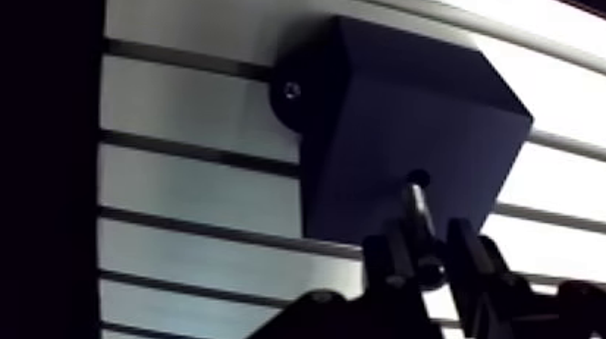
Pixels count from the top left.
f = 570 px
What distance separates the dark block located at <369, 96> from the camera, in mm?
196 mm
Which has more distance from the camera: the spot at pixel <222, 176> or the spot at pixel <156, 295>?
The spot at pixel <156, 295>
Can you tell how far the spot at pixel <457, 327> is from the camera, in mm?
367 mm
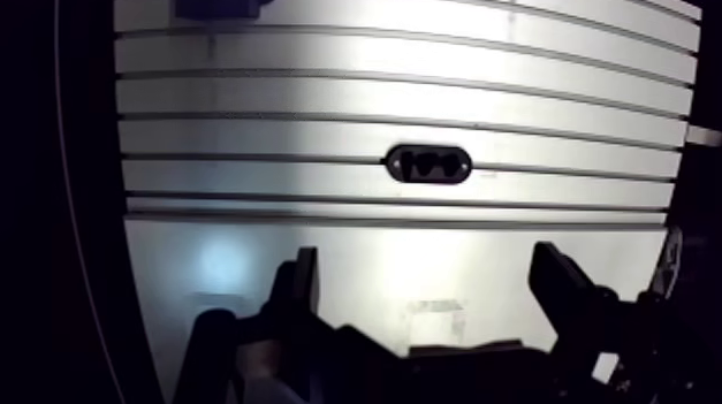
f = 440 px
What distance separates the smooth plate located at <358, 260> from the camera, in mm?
556 mm
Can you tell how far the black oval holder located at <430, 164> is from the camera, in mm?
505 mm
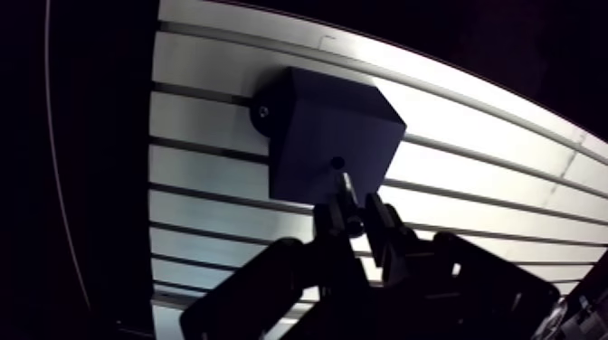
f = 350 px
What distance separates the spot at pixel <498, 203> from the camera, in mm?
361 mm
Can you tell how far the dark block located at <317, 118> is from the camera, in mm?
206 mm
